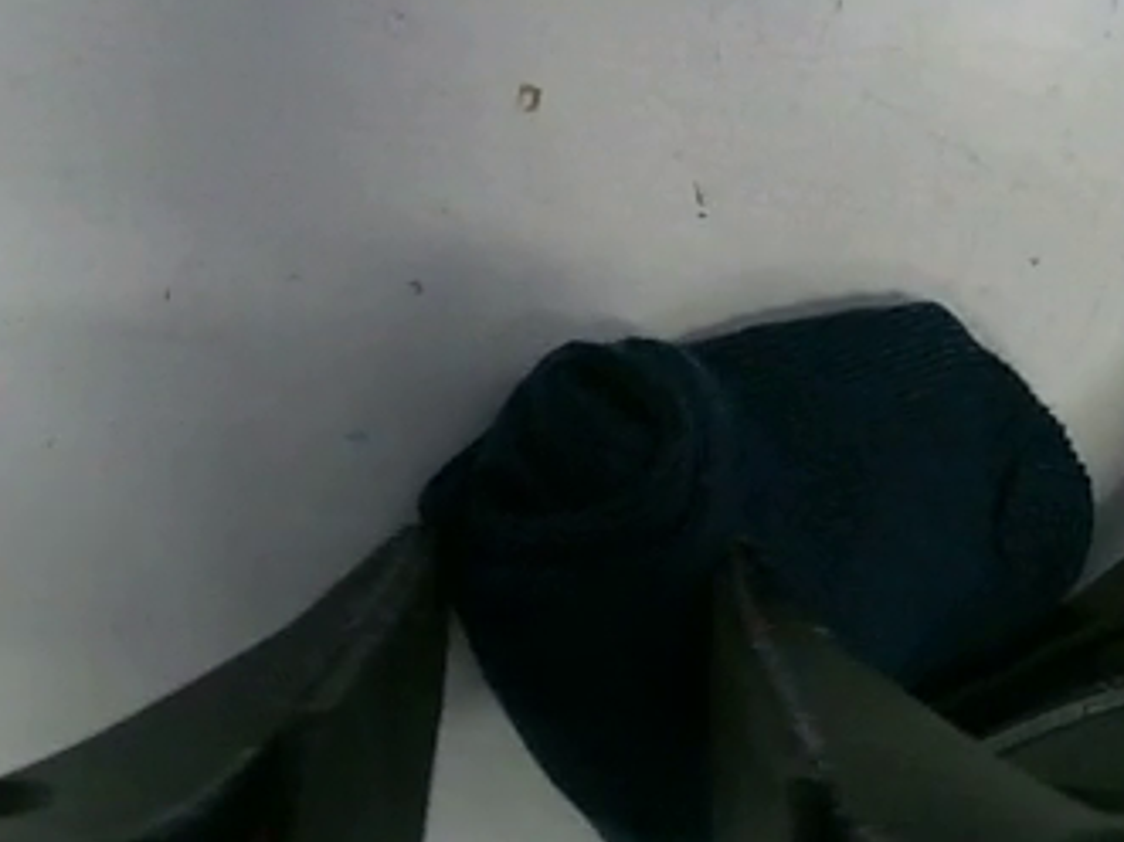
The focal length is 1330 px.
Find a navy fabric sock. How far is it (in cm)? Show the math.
Location: (860, 446)
Opposite edges: (543, 767), (956, 321)
Span in pixels = √((956 - 543)² + (767 - 321)²) = 608 px
Real span ≈ 7.9 cm
Depth = focal length × real span / span in pixels = 1330 × 7.9 / 608 = 17.3 cm
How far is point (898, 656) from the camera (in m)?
0.176
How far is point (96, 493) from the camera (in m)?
0.131
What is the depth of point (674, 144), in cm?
15.0
